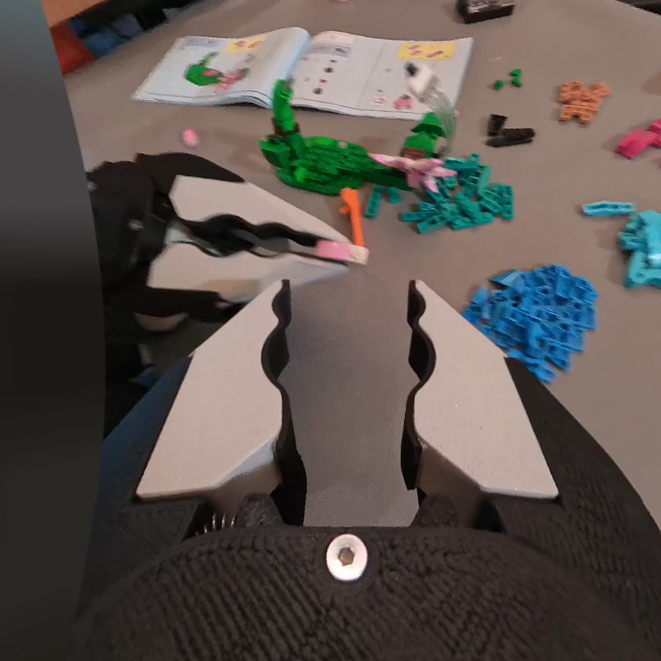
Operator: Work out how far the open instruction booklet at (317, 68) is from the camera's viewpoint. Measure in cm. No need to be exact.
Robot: 38
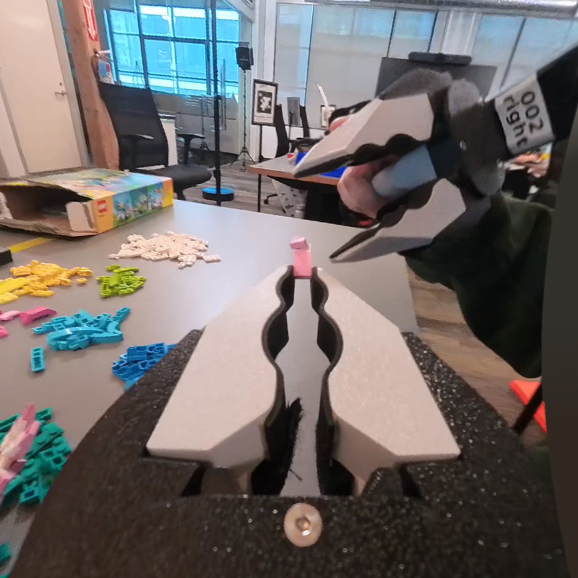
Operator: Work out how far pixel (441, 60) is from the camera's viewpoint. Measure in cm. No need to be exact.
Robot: 482
